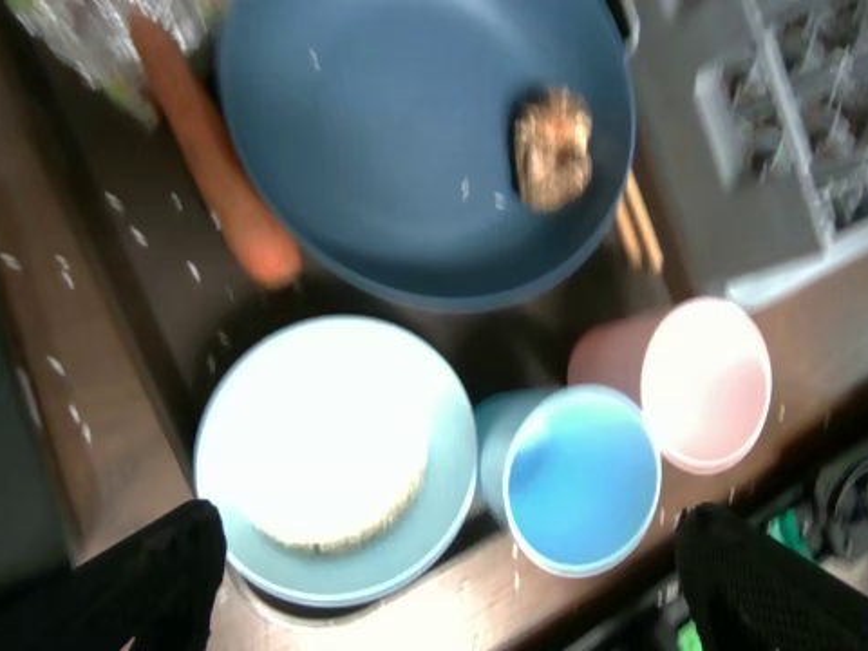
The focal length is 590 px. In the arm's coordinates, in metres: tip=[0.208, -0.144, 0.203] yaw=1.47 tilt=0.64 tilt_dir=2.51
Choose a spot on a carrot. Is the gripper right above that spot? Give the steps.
Carrot: at (261, 243)
Spot straight below the gripper: (309, 429)
Offset right in the image ≈ -0.025 m
Offset up in the image ≈ 0.083 m
Image right, in the arm's axes = (cos(yaw), sin(yaw)) = (cos(1.47), sin(1.47)) = (0.101, 0.995)
Image up, in the arm's axes = (-sin(yaw), cos(yaw)) = (-0.995, 0.101)
Move = offset right * image right + offset up * image up = -0.025 * (0.101, 0.995) + 0.083 * (-0.995, 0.101) = (-0.085, -0.016) m
Goal = tip + move = (0.208, -0.144) + (-0.085, -0.016) = (0.123, -0.160) m
Distance to move = sqrt((-0.085)^2 + (-0.016)^2) = 0.086 m
Lined up (within 0.02 m)? 0.086 >= 0.02, so no
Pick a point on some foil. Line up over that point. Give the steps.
Foil: at (80, 26)
Spot straight below the gripper: (309, 429)
Offset right in the image ≈ -0.103 m
Offset up in the image ≈ 0.174 m
Image right, in the arm's axes = (cos(yaw), sin(yaw)) = (cos(1.47), sin(1.47)) = (0.101, 0.995)
Image up, in the arm's axes = (-sin(yaw), cos(yaw)) = (-0.995, 0.101)
Move = offset right * image right + offset up * image up = -0.103 * (0.101, 0.995) + 0.174 * (-0.995, 0.101) = (-0.184, -0.085) m
Goal = tip + move = (0.208, -0.144) + (-0.184, -0.085) = (0.024, -0.229) m
Distance to move = sqrt((-0.184)^2 + (-0.085)^2) = 0.203 m
Lined up to begin with (within 0.02 m)? 0.203 >= 0.02, so no
